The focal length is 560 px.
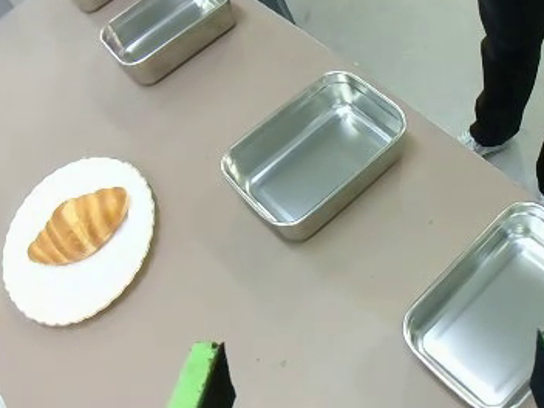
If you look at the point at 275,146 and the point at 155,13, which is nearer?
the point at 275,146

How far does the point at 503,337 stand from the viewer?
48.4 cm

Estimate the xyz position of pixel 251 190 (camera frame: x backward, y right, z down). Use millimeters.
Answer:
(-633, -24, -15)

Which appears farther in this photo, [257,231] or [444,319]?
[257,231]

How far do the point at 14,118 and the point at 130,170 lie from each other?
0.948 ft

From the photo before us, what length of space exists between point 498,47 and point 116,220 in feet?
3.180

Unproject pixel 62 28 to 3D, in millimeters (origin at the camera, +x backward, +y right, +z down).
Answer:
(-900, -375, -302)

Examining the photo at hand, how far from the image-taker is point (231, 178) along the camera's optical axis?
23.18 inches

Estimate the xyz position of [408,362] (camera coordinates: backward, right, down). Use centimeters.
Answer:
(-49.6, 12.5, 14.9)

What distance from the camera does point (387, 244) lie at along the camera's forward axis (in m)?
0.559

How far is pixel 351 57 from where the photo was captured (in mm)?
1944

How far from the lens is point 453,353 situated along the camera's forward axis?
489mm

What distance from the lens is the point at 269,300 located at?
1.849 feet

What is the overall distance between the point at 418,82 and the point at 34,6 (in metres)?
1.274

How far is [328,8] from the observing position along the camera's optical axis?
2109 mm

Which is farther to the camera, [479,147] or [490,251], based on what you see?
[479,147]

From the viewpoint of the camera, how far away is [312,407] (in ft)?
1.635

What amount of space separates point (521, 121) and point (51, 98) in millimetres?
1243

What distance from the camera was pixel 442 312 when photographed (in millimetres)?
502

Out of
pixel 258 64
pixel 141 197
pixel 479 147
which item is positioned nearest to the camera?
pixel 141 197

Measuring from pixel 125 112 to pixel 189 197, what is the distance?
18.7 centimetres

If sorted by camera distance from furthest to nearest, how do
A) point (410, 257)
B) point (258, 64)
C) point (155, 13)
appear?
point (155, 13) > point (258, 64) > point (410, 257)

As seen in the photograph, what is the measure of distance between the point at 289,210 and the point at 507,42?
0.827m
